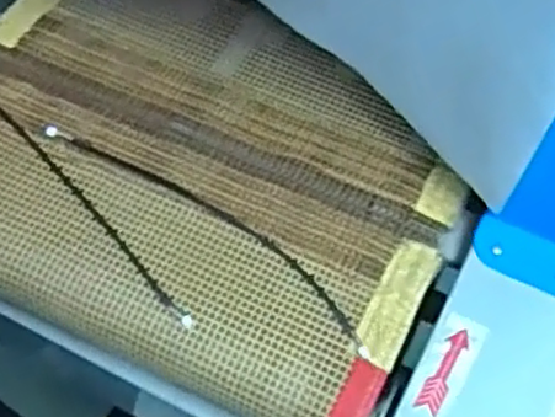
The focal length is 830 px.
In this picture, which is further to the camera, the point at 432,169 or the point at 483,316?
the point at 432,169

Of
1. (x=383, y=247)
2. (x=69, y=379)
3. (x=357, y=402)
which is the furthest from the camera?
(x=69, y=379)

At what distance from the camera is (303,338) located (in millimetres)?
524

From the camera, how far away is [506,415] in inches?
19.10

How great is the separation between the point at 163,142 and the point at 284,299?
0.154 metres

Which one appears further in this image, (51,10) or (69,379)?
(69,379)

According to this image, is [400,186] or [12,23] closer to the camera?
[400,186]

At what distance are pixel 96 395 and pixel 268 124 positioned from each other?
2.025 ft

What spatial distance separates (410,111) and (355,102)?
0.055 metres

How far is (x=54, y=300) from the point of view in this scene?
0.554 meters

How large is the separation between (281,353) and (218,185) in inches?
5.13

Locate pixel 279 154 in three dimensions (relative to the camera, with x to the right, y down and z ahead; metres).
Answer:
(0.002, -0.039, 0.593)

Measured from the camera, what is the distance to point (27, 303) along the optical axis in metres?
0.563

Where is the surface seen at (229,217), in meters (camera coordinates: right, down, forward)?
(-0.033, 0.006, 0.571)

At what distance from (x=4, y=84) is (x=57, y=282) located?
0.176m

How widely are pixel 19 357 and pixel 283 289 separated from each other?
1.337 ft

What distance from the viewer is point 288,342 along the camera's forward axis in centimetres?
52.5

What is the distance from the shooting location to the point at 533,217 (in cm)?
52.1

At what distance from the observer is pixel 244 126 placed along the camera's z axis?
608mm

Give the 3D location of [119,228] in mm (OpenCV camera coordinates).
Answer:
(-108, 13, 577)

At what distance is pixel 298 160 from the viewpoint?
0.590 meters

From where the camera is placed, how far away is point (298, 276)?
0.544 meters

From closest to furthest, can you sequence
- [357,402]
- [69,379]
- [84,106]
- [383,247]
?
[357,402] < [383,247] < [84,106] < [69,379]
